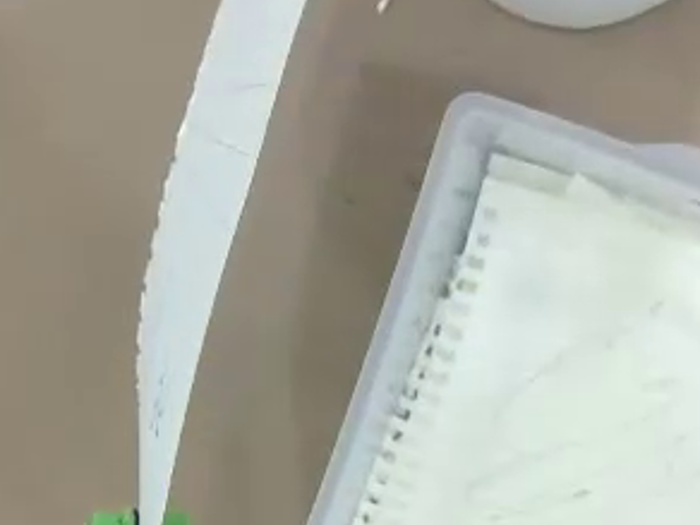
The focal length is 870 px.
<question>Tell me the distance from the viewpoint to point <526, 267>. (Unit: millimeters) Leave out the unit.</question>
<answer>290</answer>
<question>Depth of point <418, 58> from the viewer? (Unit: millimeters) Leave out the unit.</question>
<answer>342</answer>
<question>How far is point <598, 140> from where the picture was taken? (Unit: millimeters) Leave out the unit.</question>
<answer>260</answer>
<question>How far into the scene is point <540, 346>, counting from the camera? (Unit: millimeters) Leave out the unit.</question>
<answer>299</answer>
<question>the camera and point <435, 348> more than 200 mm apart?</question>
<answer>yes</answer>
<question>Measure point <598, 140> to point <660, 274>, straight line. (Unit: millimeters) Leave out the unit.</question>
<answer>64</answer>
